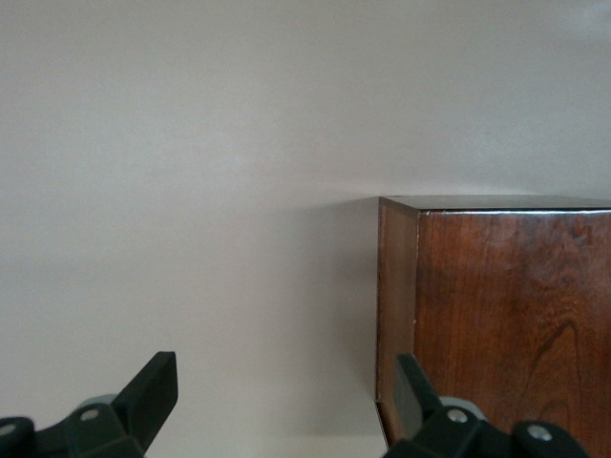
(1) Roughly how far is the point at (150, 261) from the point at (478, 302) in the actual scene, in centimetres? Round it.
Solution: 48
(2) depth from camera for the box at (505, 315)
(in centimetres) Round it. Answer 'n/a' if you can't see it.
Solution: 37
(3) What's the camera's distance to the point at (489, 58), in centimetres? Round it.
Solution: 54
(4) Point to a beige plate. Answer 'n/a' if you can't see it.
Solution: n/a
